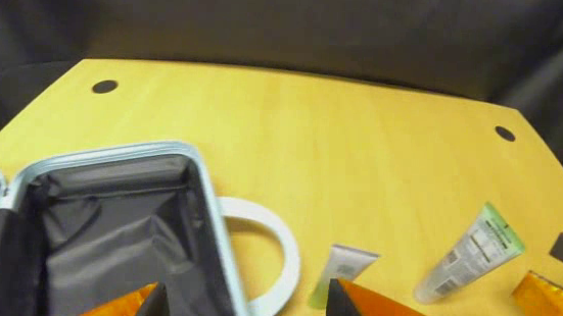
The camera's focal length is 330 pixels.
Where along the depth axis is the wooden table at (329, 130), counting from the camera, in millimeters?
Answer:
545 mm
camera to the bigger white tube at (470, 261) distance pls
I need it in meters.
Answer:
0.248 m
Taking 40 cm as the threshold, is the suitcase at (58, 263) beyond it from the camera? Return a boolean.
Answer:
false
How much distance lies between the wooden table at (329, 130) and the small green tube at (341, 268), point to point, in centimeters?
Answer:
33.5 cm
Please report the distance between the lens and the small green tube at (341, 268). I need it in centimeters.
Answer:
24.8 cm
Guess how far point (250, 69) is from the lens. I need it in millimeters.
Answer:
691 mm
